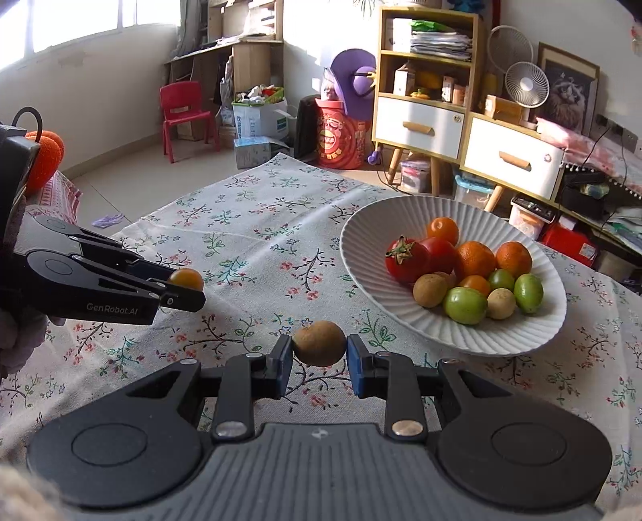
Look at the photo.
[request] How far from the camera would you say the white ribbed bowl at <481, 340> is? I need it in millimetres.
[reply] approx. 170 mm
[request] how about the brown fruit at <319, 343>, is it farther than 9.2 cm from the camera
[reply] yes
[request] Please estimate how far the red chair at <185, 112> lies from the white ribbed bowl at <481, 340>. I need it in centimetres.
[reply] approx. 209.5 cm
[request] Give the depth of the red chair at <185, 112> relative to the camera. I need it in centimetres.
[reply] approx. 164.3 cm
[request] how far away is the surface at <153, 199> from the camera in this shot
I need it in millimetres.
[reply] approx. 1163 mm
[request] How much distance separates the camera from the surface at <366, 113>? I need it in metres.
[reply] approx. 1.158 m
